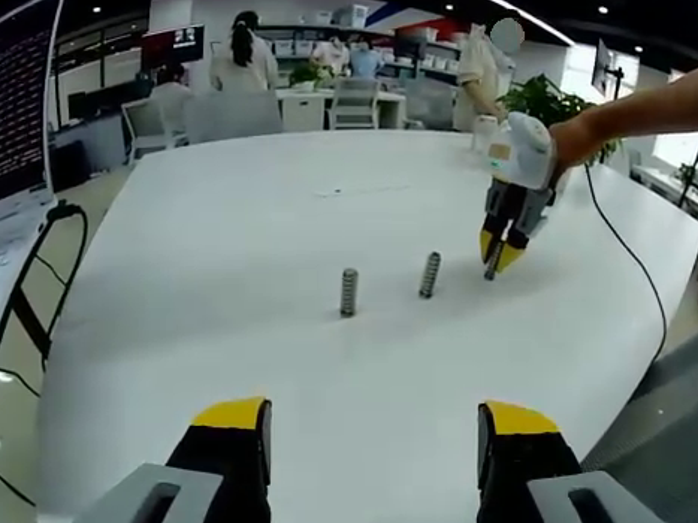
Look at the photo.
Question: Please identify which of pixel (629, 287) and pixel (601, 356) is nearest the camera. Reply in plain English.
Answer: Pixel (601, 356) is closest.

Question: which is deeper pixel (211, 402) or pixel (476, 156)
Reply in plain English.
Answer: The farther one is pixel (476, 156).

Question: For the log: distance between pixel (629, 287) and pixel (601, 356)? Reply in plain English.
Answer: Roughly 0.233 m in a straight line.

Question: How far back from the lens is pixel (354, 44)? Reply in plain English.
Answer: Maybe 4.472 m.

